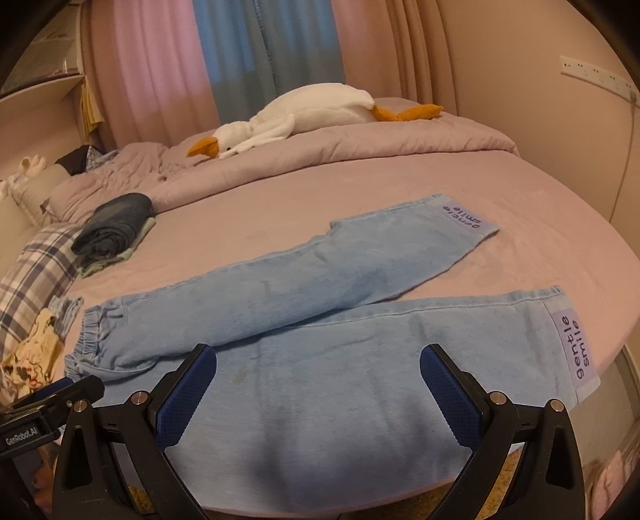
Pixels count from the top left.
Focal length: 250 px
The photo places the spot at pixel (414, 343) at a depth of 8.1 inches.
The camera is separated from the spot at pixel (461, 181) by 17.4 inches.
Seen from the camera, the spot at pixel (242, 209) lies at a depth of 20.0 inches.
